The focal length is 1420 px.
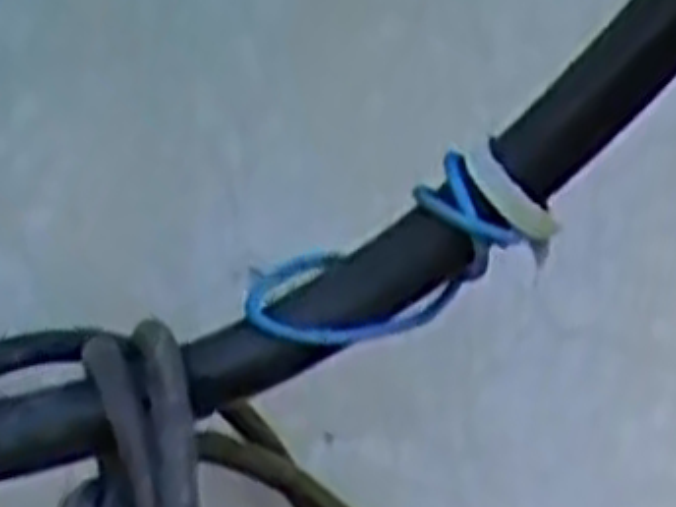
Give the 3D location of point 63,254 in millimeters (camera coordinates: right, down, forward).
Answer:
(-80, 0, 415)

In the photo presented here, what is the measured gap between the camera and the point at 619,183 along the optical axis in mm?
477

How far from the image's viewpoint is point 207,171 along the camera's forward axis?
0.431 m

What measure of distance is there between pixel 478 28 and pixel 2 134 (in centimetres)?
15.3

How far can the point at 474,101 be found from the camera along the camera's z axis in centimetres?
46.0

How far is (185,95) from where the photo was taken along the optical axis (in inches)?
16.77

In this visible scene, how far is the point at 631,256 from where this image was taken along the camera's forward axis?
19.01 inches

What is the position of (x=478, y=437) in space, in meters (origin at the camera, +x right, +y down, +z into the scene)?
(0.048, 0.062, 0.485)

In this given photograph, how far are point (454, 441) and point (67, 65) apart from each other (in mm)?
181

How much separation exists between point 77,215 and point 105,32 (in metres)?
0.054

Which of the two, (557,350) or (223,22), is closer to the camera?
(223,22)

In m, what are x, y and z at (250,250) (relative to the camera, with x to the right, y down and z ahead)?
(-0.027, -0.001, 0.437)

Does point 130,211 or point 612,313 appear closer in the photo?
point 130,211

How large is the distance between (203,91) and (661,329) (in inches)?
7.07

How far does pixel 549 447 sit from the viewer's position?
1.622 ft

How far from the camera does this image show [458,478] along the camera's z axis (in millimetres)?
485

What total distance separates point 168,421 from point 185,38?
0.478ft

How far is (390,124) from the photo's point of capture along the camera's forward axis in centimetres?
45.3

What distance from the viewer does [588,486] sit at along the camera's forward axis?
502mm

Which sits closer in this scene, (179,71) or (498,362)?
(179,71)
